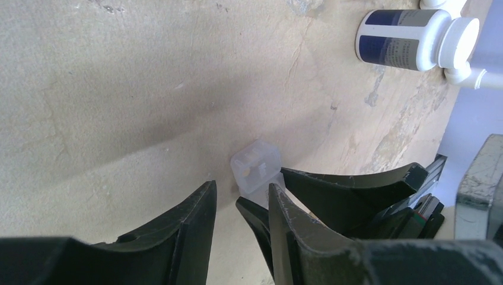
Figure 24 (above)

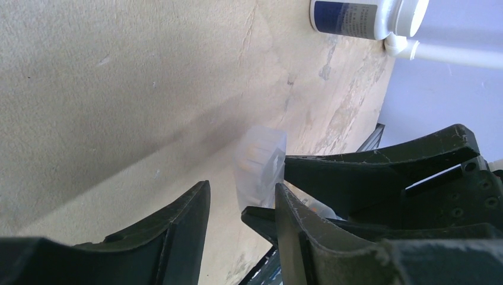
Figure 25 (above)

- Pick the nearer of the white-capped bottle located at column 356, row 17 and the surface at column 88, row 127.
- the surface at column 88, row 127
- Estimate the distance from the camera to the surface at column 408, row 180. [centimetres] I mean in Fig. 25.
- around 15.4 cm
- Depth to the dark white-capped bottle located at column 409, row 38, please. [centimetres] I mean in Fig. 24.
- around 21.6 cm
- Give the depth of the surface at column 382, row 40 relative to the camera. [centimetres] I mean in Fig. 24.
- around 23.4 cm
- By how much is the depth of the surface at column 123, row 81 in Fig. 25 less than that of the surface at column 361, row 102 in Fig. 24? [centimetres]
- 17.9 cm
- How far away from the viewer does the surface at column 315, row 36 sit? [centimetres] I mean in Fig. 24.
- around 22.1 cm
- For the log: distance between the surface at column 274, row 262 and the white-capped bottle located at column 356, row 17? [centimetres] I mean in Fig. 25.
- around 35.9 cm
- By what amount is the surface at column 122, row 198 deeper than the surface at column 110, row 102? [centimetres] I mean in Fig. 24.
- around 2.6 cm
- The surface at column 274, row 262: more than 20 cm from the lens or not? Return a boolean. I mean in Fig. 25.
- true
